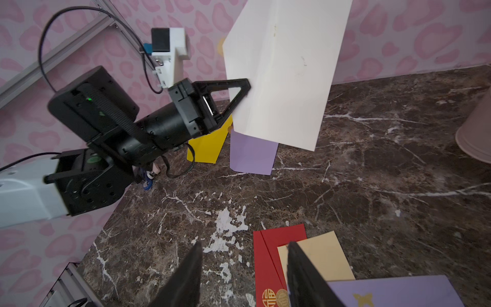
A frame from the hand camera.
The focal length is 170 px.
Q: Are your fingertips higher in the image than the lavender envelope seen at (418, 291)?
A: yep
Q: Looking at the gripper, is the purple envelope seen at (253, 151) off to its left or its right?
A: right
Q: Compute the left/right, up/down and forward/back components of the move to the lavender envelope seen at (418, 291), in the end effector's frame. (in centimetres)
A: 24.4 cm to the right, 18.0 cm down, 7.4 cm forward
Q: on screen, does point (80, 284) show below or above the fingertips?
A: below
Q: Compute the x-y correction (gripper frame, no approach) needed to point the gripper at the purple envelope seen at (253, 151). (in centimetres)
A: 2.5 cm to the right, 13.2 cm down
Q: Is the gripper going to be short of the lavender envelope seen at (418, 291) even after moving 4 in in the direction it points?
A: nope
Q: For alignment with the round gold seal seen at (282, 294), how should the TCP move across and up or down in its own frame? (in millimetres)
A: 66 mm to the right, 252 mm down
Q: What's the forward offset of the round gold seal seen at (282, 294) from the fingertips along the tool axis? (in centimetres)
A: 10.4 cm
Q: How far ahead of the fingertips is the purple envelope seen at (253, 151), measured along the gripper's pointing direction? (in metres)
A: 0.393 m
